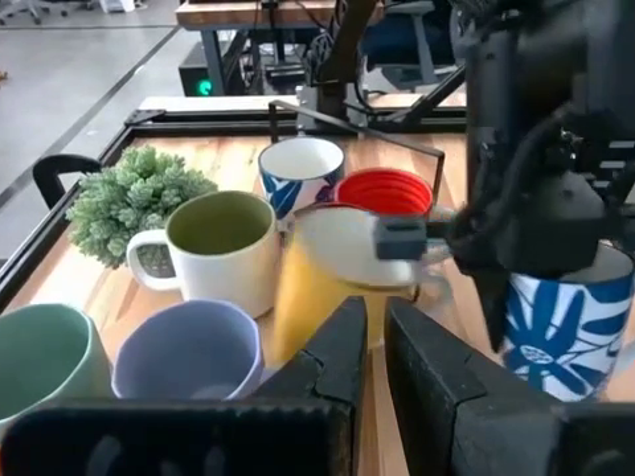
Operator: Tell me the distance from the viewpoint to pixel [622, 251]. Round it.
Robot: around 26 cm
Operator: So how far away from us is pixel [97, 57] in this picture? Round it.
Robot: around 403 cm
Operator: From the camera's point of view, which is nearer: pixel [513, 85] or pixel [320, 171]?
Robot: pixel [513, 85]
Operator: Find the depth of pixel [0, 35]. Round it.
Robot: around 467 cm
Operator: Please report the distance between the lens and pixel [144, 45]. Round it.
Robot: around 427 cm
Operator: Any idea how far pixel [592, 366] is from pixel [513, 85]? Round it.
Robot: around 19 cm
